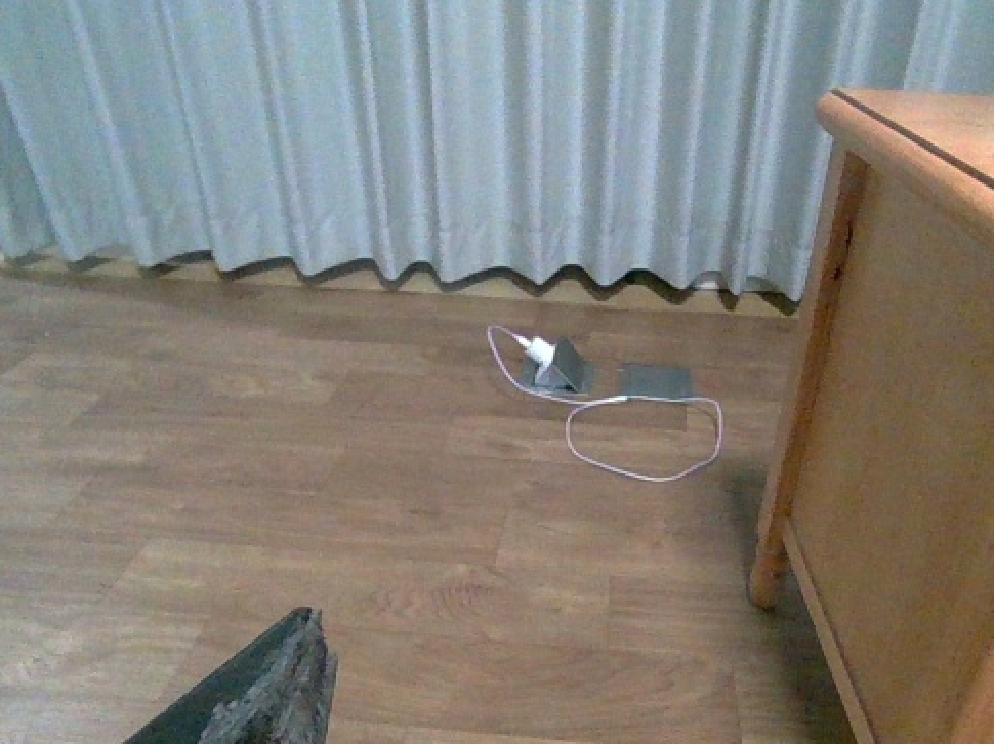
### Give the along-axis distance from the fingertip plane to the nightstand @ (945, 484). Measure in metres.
0.329

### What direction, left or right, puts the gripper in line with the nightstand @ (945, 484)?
right

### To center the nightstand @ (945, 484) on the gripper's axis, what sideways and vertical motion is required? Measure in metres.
right 0.206, down 0.170

